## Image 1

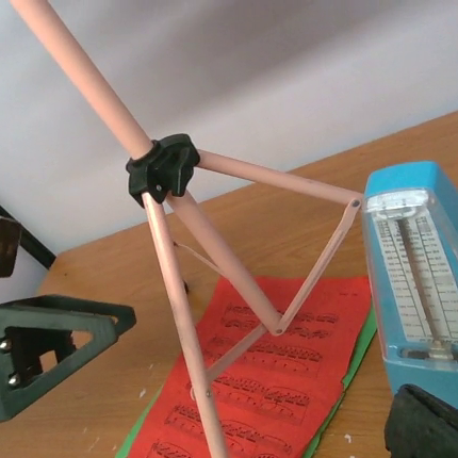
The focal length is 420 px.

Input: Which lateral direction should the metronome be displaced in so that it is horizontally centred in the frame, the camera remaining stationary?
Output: left
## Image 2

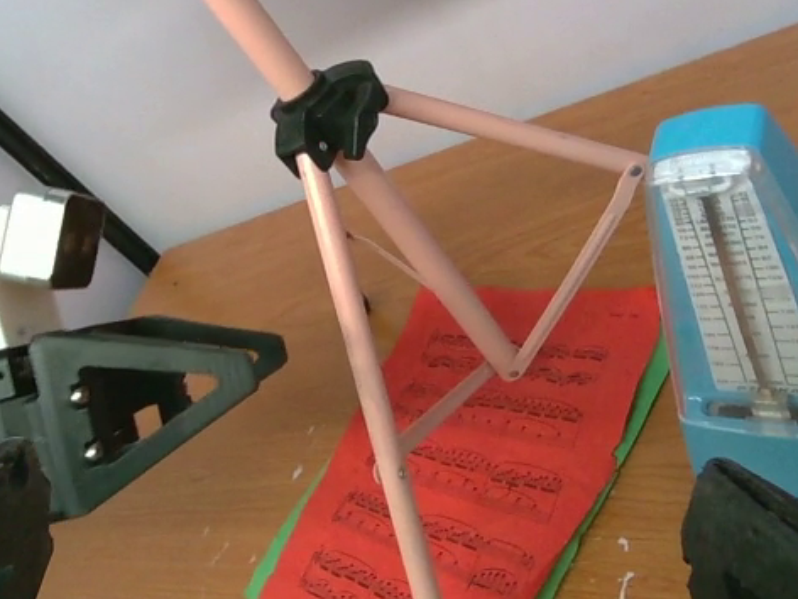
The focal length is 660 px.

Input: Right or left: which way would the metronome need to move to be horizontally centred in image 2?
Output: left
